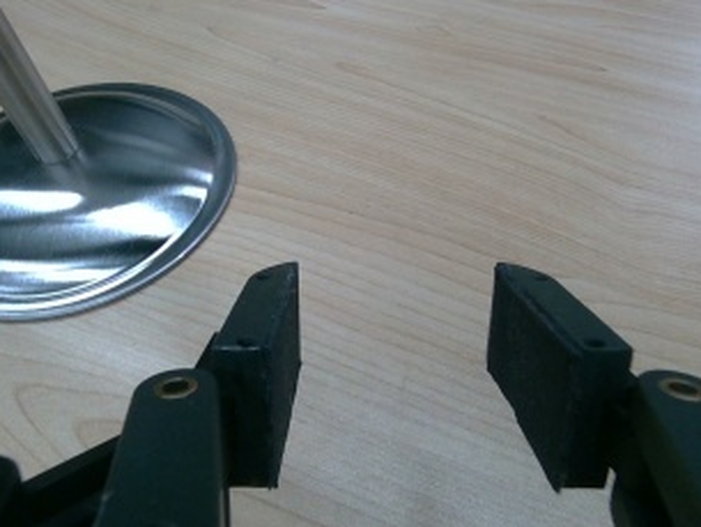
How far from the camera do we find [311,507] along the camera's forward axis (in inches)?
5.95

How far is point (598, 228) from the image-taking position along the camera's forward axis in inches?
8.40

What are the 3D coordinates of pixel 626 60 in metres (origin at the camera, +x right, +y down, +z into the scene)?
(0.158, -0.116, 0.286)

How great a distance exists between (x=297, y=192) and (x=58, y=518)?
0.18 meters

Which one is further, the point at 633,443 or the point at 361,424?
the point at 361,424

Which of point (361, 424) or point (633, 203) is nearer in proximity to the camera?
point (361, 424)

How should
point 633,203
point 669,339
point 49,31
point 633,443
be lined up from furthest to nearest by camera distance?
point 49,31, point 633,203, point 669,339, point 633,443

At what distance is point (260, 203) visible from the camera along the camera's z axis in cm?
22.4

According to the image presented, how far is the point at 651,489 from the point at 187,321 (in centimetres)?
16.1

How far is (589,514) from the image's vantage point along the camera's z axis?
0.15 meters

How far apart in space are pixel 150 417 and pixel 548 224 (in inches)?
7.57

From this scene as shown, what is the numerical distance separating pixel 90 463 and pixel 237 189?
0.18 metres

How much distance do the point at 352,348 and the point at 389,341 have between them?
0.045 ft

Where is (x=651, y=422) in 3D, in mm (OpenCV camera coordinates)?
(38, 20, 63)

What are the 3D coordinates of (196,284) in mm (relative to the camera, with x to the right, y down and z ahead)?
(-62, 8, 200)

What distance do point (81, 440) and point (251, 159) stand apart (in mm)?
139

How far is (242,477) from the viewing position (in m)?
0.08

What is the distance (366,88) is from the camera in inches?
10.70

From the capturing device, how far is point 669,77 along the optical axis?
276mm

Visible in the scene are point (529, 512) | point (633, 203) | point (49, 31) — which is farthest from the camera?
point (49, 31)

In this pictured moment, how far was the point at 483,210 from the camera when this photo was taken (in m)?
0.22

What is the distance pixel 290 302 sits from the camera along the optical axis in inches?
3.66

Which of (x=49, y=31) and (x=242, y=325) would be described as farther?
(x=49, y=31)
